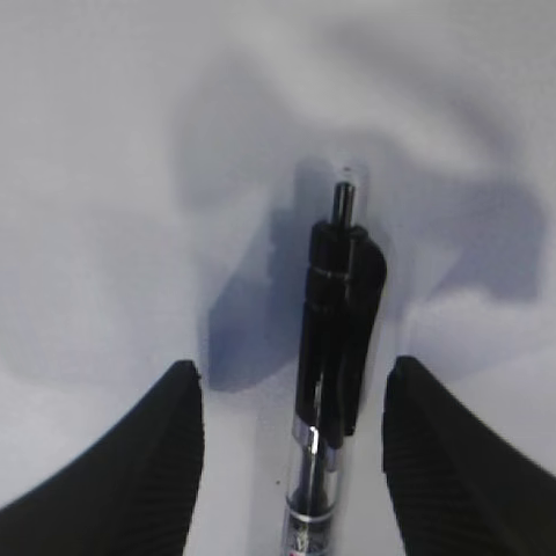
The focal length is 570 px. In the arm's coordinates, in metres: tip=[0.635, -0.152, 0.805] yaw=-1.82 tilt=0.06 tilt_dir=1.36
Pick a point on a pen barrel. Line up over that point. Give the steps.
Pen barrel: pixel (330, 370)
Going straight down, the gripper lands at: (290, 371)
Gap right in the image ≈ 0.009 m
Gap up in the image ≈ 0.002 m
Image right, in the arm's axes = (cos(yaw), sin(yaw)) = (cos(-1.82), sin(-1.82)) = (-0.247, -0.969)
Image up, in the arm's axes = (-sin(yaw), cos(yaw)) = (0.969, -0.247)
Move = gap right * image right + gap up * image up = 0.009 * (-0.247, -0.969) + 0.002 * (0.969, -0.247) = (0.000, -0.009) m
New position = tip + move = (0.635, -0.152) + (0.000, -0.009) = (0.635, -0.161) m
Length of the move = sqrt(0.000^2 + (-0.009)^2) = 0.009 m
Already lined up (within 0.02 m)? 0.009 < 0.02, so yes
